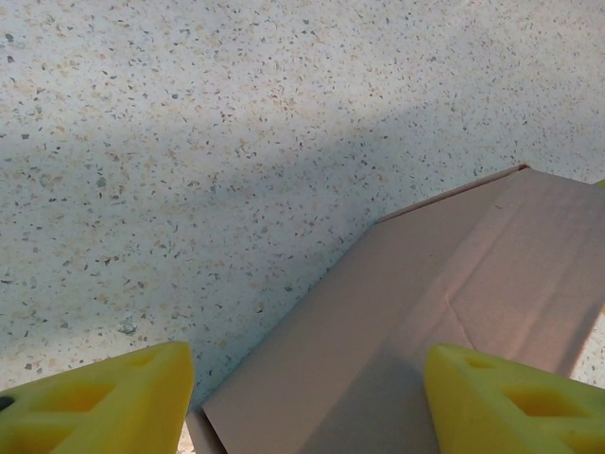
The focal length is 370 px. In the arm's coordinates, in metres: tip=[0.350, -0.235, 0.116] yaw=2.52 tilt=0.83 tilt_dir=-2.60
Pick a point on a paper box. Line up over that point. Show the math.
Paper box: pixel (425, 312)
Spot straight below the gripper: (226, 345)
Offset right in the image ≈ 0.038 m
Offset up in the image ≈ 0.014 m
Image right, in the arm's axes = (cos(yaw), sin(yaw)) = (cos(2.52), sin(2.52)) = (-0.813, 0.582)
Image up, in the arm's axes = (-sin(yaw), cos(yaw)) = (-0.582, -0.813)
Move = offset right × image right + offset up × image up = 0.038 × (-0.813, 0.582) + 0.014 × (-0.582, -0.813) = (-0.039, 0.011) m
New position = tip + move = (0.350, -0.235) + (-0.039, 0.011) = (0.311, -0.224) m
Distance to move = √((-0.039)² + 0.011²) = 0.041 m
Already lined up (within 0.02 m)? 0.041 ≥ 0.02, so no
